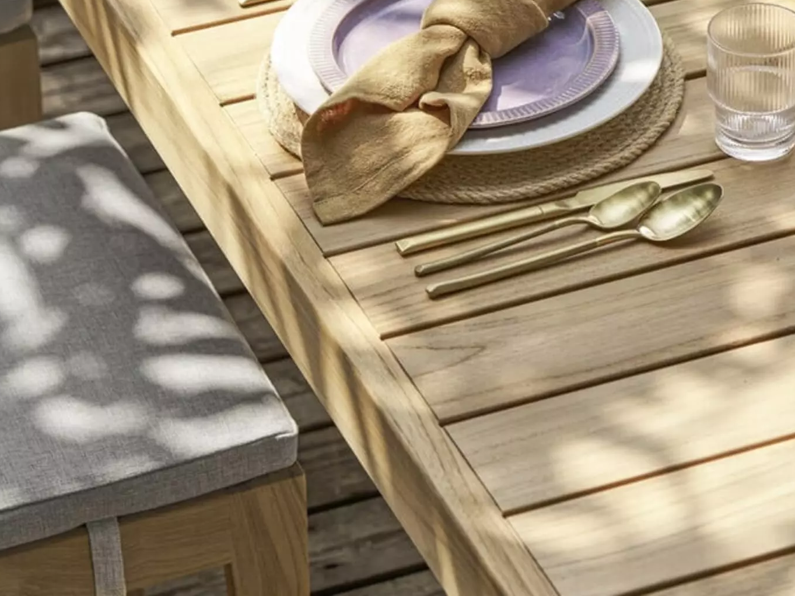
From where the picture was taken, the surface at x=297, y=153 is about 7.0 ft away.
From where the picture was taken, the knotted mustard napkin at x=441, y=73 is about 7.0 ft away.
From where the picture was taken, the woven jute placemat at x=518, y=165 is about 6.8 ft away.
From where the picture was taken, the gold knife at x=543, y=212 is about 6.7 ft away.
